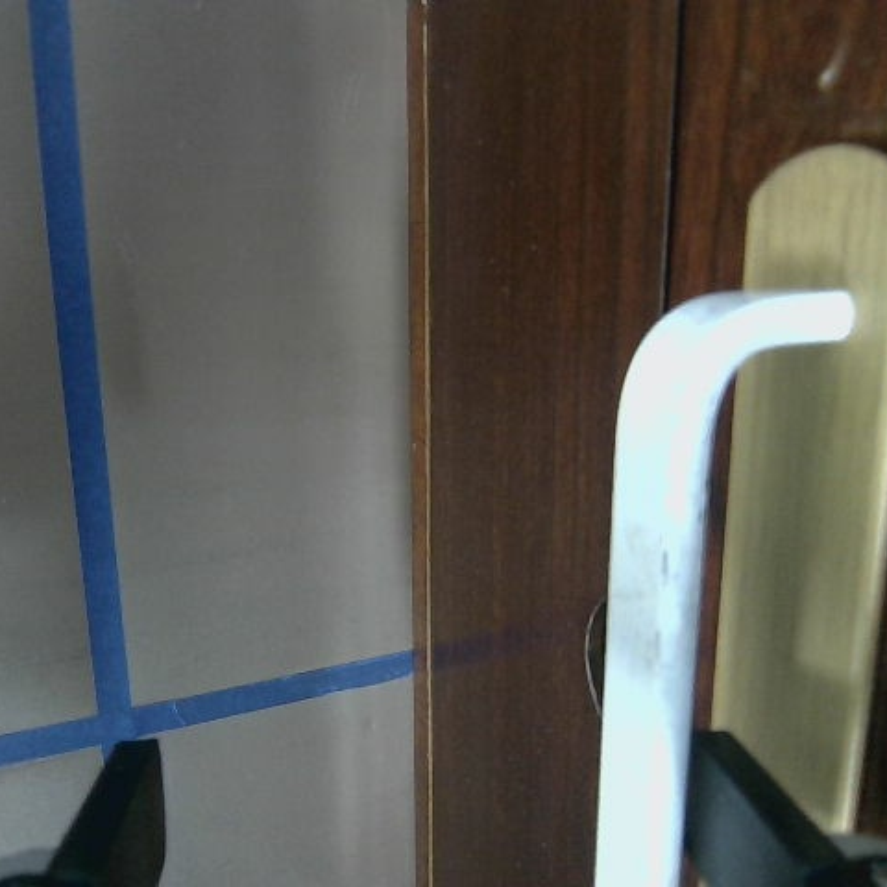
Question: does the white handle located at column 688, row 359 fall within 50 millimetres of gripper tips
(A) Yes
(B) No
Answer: B

